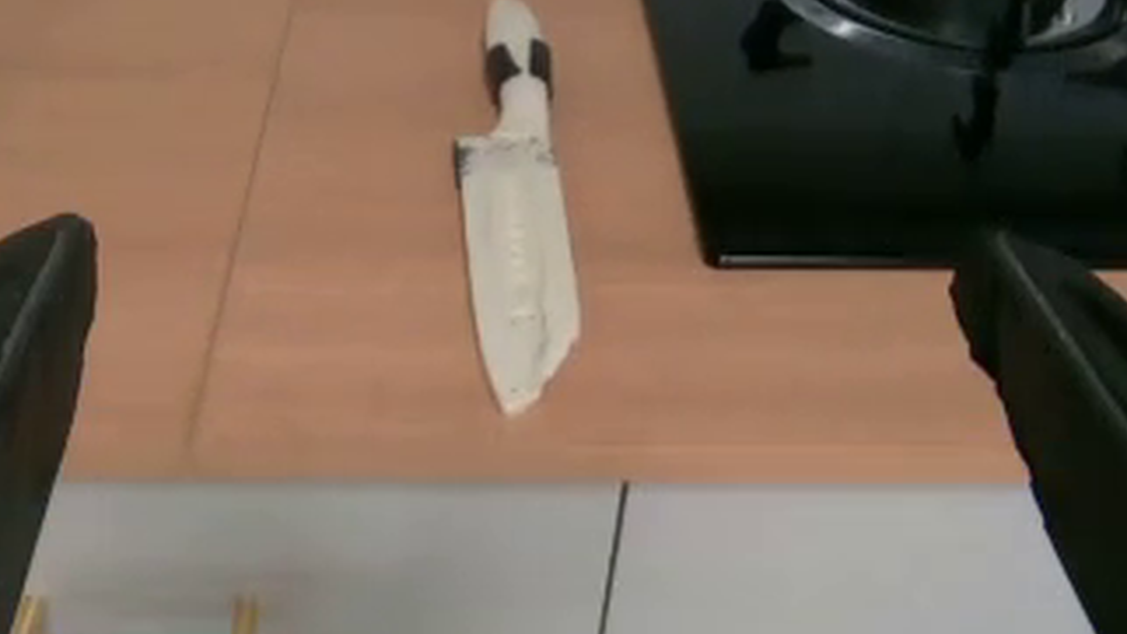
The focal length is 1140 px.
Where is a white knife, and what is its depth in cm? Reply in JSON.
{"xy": [505, 162], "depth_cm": 49.0}
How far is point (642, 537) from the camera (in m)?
0.446
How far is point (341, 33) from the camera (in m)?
0.602
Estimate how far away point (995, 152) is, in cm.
51.9
